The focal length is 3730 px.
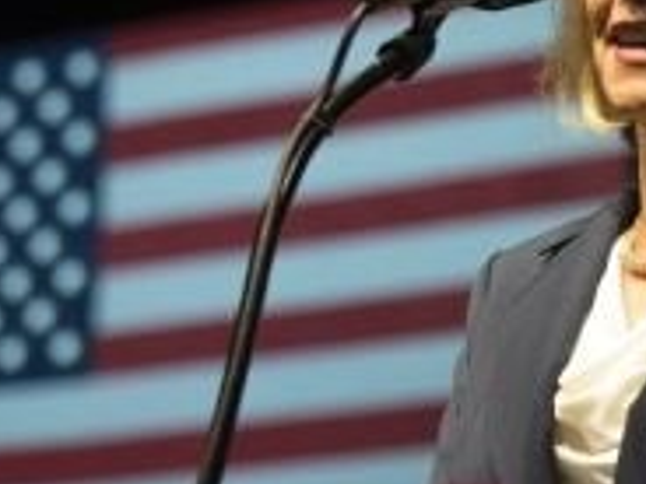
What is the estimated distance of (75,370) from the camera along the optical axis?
16.8ft

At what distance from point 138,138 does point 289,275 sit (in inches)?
14.6

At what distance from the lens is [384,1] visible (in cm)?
247

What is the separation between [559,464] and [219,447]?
0.31 metres

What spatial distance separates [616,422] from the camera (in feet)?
8.08

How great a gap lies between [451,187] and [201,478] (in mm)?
2484

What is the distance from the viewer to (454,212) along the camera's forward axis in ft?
15.5

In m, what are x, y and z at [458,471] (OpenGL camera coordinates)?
(0.09, -0.16, -2.57)

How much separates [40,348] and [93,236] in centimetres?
17

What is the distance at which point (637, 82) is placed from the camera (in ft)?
8.37

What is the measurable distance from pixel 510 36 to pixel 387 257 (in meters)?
0.33

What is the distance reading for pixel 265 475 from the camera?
4.81 metres

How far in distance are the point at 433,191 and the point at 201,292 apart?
0.41 m

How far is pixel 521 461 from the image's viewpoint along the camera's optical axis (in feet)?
8.13

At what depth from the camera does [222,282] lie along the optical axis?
4.96 m

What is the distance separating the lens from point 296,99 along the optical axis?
488 centimetres

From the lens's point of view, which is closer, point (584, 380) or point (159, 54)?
point (584, 380)

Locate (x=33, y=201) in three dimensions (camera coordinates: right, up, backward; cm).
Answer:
(-41, 6, -521)

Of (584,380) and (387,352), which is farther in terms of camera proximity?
(387,352)

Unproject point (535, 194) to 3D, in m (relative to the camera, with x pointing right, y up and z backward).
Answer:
(0.26, 0.06, -4.66)

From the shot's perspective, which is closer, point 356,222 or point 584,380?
point 584,380
